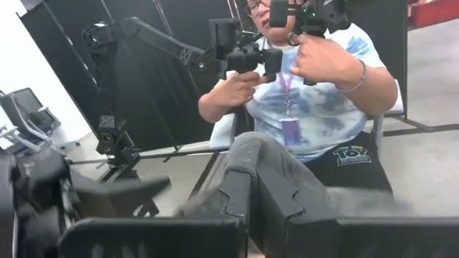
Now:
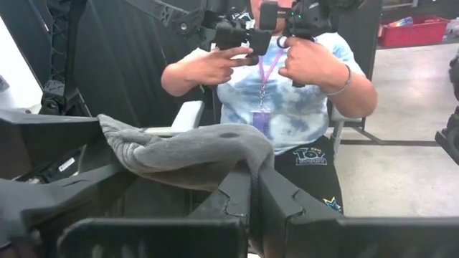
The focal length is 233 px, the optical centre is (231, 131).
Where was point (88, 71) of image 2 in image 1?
[124, 100]
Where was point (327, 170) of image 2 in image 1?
[372, 168]
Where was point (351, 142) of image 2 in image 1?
[395, 133]
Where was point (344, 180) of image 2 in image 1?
[393, 175]
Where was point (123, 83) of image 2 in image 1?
[156, 106]
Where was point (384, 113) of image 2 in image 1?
[430, 97]
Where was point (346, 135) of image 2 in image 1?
[388, 127]
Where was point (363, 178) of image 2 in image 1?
[415, 171]
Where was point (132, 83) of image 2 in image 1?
[164, 105]
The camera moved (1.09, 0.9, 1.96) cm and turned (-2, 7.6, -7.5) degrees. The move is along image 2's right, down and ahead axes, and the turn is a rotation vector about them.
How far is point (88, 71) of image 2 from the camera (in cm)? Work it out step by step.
Match in image 1: (124, 100)
Lens distortion: small
With the camera's turn undone = (124, 100) rotated by (2, -7.6, 7.5) degrees = (89, 72)
Disparity in x = 89 - 88 = 1 px, too small to triangulate
Estimated depth: about 216.8 cm
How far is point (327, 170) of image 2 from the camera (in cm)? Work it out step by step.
Match in image 1: (372, 168)
Lens distortion: small
With the camera's turn undone = (372, 168) rotated by (2, -7.6, 7.5) degrees = (327, 172)
Disparity in y = 172 - 170 = 2 px, too small to triangulate
Estimated depth: about 74.3 cm
